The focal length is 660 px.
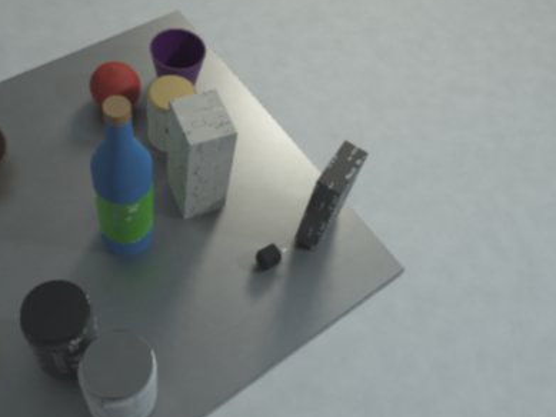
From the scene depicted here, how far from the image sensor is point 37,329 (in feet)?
2.442

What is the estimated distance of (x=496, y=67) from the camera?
2.444m

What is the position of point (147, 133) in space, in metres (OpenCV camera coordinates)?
(-0.211, -0.122, 1.071)

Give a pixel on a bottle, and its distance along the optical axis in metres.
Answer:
[122, 183], 0.804 metres

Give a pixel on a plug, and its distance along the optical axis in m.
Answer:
[269,256], 0.964 m

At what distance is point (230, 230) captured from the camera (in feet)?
3.333

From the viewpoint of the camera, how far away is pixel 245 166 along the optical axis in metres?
1.079

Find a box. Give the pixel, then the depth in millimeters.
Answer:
(199,152), 867 millimeters

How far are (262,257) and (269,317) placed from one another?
0.287 feet

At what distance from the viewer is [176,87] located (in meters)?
0.998

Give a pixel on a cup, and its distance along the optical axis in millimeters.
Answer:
(177,53), 1134 millimeters

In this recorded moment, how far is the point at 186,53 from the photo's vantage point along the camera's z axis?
1.131 metres

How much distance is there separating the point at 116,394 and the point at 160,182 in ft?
1.302

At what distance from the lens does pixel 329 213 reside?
921 mm

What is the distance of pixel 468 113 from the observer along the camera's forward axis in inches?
90.84

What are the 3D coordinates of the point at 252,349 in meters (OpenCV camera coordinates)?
(-0.036, 0.198, 0.928)
